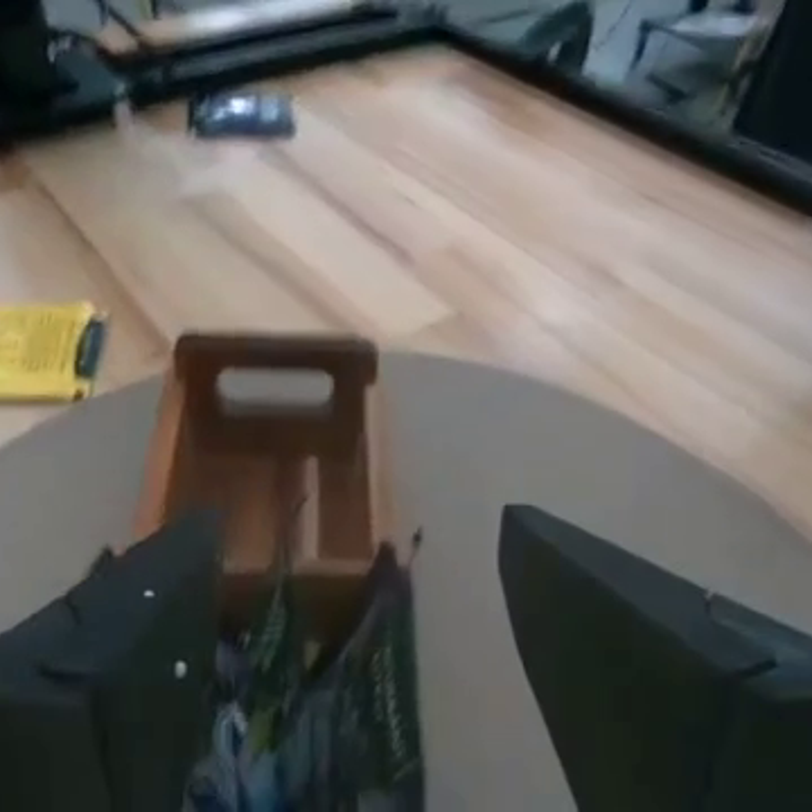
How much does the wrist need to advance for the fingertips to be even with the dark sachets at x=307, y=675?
67 millimeters.
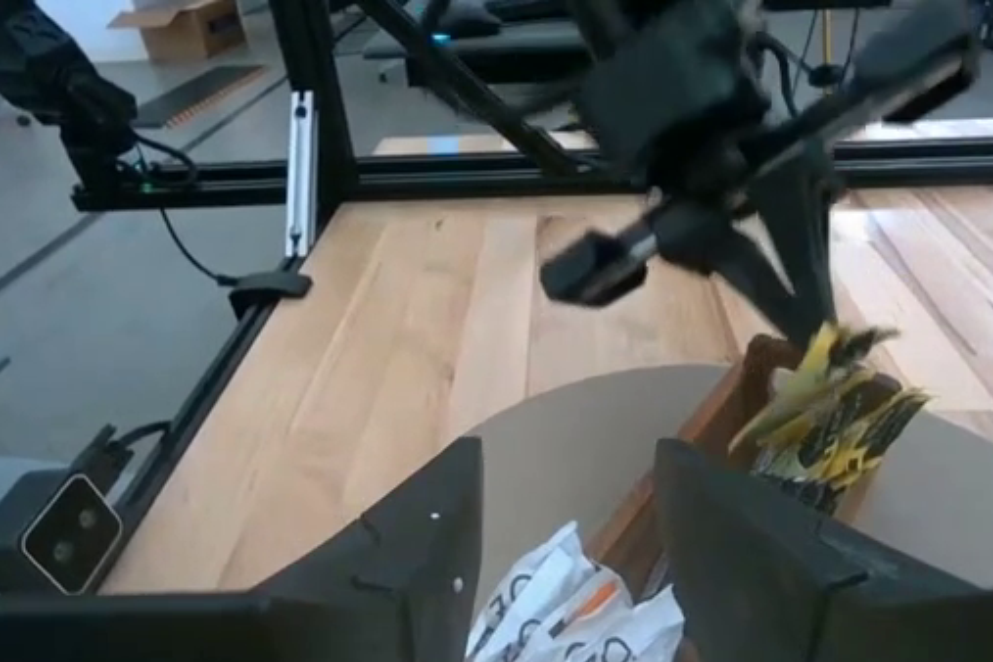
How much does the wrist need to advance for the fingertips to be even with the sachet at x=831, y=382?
132 millimeters.
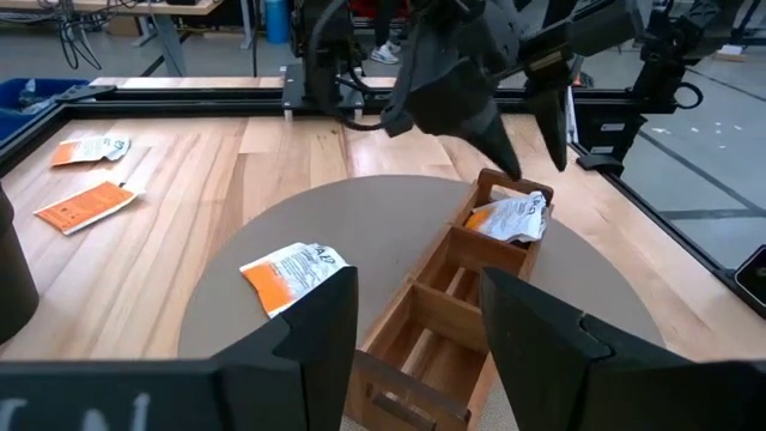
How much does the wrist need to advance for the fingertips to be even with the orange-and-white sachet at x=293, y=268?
202 millimeters.
